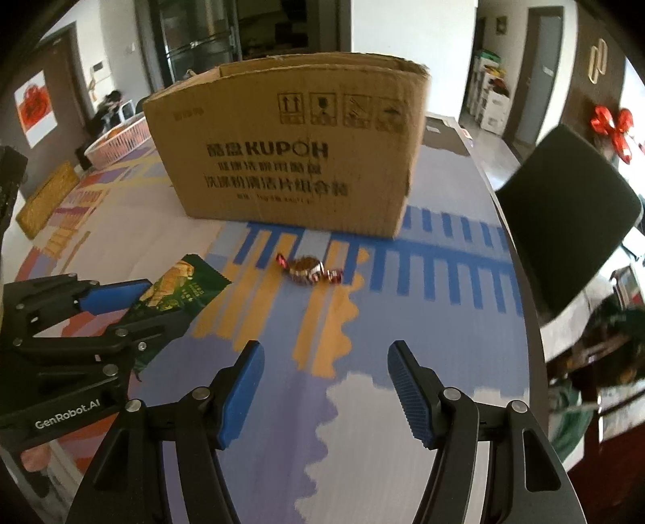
| true distance the spot at pixel <384, 257> to the spot at pixel <295, 421> (cm) | 15 |
| the spot at pixel <454, 415> z-depth (cm) | 6 |
| z offset the spot at pixel <466, 177> from the spot at pixel <295, 421> (cm) | 15 |
| which farther the spot at pixel <189, 217> vs the spot at pixel <470, 275> | spot at pixel <189, 217> |
